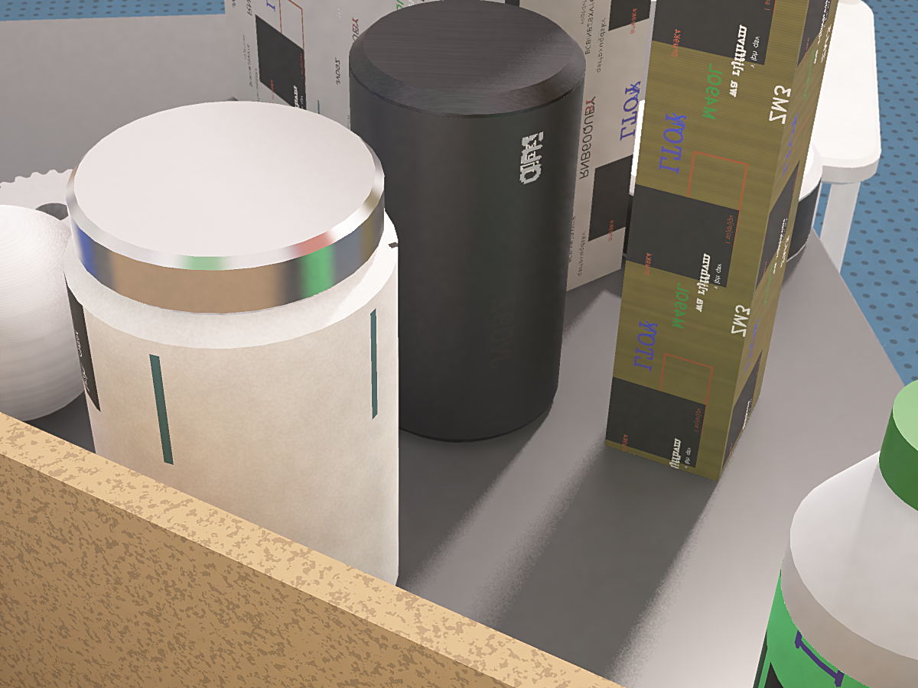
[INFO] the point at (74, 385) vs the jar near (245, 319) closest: The jar near (245, 319).
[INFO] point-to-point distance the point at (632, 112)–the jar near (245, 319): 220 millimeters.
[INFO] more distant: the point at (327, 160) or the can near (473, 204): The can near (473, 204).
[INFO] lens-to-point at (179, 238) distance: 299 millimeters.
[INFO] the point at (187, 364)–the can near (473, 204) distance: 113 millimeters.
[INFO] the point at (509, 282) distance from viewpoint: 409 millimeters.
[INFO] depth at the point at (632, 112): 483 millimeters.
